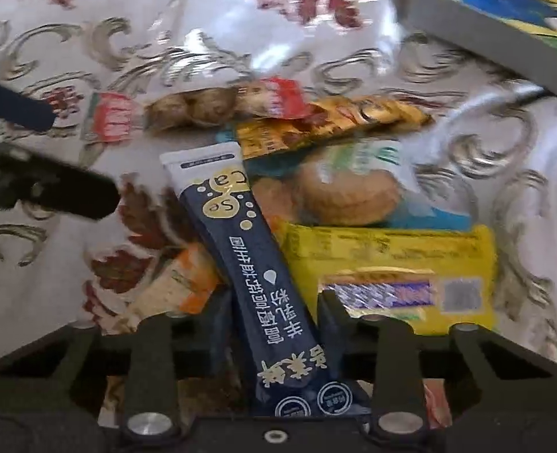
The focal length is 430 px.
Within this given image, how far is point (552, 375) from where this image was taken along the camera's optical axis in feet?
0.212

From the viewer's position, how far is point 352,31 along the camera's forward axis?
0.319 metres

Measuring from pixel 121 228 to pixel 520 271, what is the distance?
0.207 meters

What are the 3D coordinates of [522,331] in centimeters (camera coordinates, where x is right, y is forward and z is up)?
(12.0, 18.3, -5.3)

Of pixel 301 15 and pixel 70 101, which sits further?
pixel 301 15

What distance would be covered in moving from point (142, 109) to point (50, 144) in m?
0.068

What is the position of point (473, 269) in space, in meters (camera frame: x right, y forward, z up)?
(0.095, 0.193, -0.022)

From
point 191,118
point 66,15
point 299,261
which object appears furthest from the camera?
point 66,15

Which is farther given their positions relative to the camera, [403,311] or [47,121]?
[47,121]

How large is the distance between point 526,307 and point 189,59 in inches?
10.46

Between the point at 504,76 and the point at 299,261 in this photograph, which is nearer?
the point at 299,261

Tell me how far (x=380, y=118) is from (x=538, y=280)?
12.2cm

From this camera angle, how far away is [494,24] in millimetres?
243

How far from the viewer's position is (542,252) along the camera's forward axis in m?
0.192

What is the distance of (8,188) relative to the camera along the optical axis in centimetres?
11.7

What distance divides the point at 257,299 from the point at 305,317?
17 millimetres

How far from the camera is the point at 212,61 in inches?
11.22

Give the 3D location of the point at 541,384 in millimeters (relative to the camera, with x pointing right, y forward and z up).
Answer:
(46, 62, -29)

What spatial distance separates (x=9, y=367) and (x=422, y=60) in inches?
12.92

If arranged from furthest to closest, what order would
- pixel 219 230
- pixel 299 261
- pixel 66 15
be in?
pixel 66 15 > pixel 299 261 > pixel 219 230

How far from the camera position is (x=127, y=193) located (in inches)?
8.90

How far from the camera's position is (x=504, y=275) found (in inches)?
7.76

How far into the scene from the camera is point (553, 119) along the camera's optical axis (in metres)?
0.222
